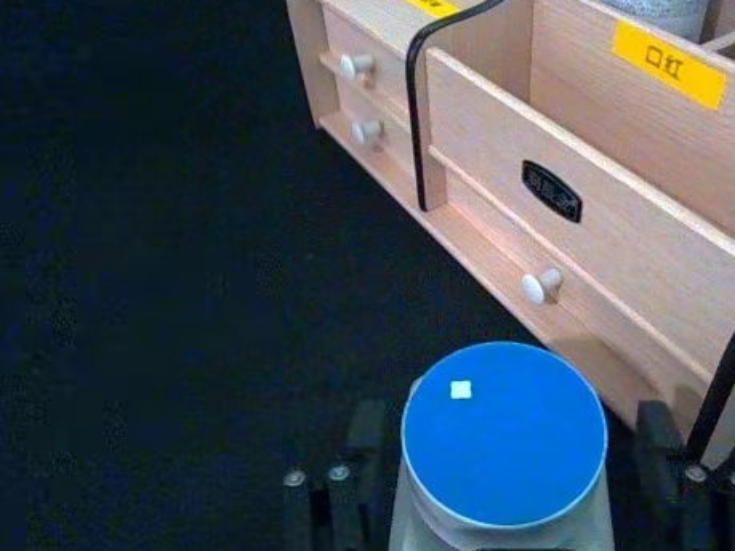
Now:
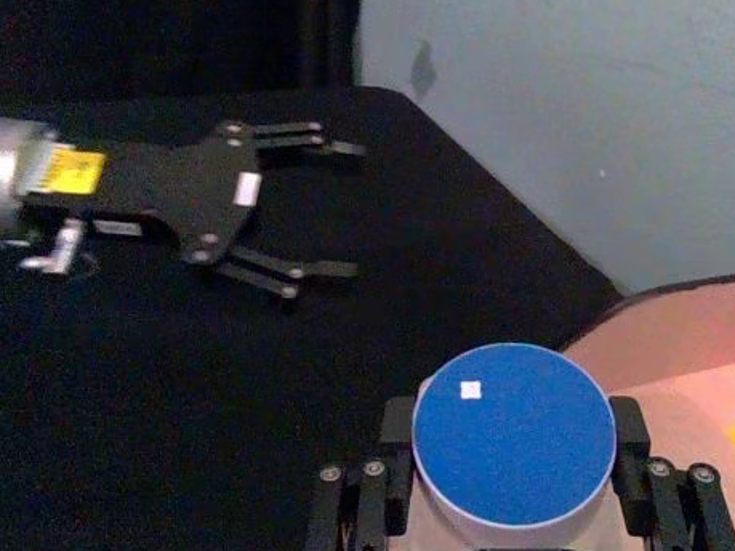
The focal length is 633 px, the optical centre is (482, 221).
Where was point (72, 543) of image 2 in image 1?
[58, 173]
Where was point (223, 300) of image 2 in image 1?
[120, 33]
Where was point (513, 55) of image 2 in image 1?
out of view
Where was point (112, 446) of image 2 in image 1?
[63, 124]
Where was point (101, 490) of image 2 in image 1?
[67, 146]
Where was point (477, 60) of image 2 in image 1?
out of view
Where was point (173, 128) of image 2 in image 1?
out of view
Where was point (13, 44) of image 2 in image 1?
out of view
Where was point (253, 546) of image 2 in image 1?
[210, 146]
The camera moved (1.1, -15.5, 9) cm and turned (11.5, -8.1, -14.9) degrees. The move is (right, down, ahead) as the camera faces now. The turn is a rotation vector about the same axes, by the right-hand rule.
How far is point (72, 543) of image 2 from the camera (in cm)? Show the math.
In image 1: (58, 173)
Lens distortion: small
With the camera's turn undone = (58, 173) rotated by (-11.5, 8.1, 14.9) degrees = (188, 210)
Parallax in y = 210 − 543 = -333 px
Pixels from centre = 210 − 221 = -11 px
Depth = (focal length × move down − pixels from centre × move ahead) ÷ parallax = (633 × (-15.5) − (-11) × 9) ÷ (-333) = (-9811.5 − (-99)) ÷ (-333) = -9712.5 ÷ (-333) = 29.2 cm
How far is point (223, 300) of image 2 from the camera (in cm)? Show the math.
In image 1: (120, 33)
Lens distortion: small
With the camera's turn undone = (120, 33) rotated by (-11.5, 8.1, 14.9) degrees = (281, 105)
Parallax in y = 105 − 300 = -195 px
Pixels from centre = 105 − 221 = -116 px
Depth = (focal length × move down − pixels from centre × move ahead) ÷ parallax = (633 × (-15.5) − (-116) × 9) ÷ (-195) = (-9811.5 − (-1044)) ÷ (-195) = -8767.5 ÷ (-195) = 45.0 cm
